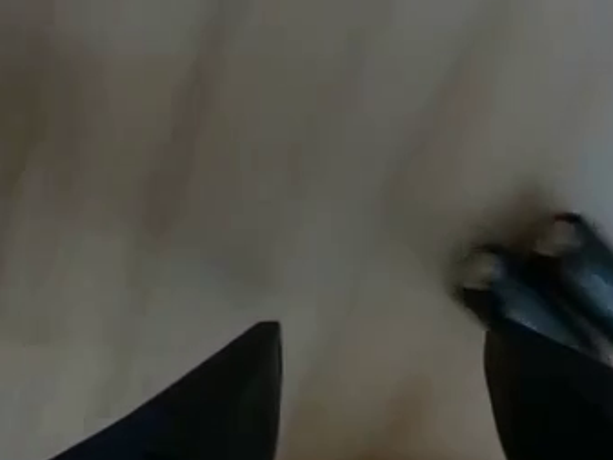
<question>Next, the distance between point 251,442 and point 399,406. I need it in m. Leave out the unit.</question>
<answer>0.062</answer>
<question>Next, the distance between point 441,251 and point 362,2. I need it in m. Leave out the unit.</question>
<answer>0.049</answer>
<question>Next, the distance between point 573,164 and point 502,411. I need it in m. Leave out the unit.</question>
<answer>0.049</answer>
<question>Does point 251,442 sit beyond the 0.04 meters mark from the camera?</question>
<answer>yes</answer>
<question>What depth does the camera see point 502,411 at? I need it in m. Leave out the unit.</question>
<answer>0.095</answer>
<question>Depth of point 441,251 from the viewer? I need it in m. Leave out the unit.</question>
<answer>0.116</answer>
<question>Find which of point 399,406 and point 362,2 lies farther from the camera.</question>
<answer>point 399,406</answer>
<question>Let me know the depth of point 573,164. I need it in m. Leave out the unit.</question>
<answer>0.111</answer>
